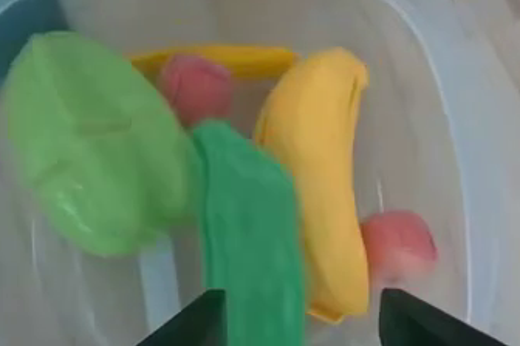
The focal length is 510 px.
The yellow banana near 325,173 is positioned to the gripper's right.
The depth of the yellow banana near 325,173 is 17cm.
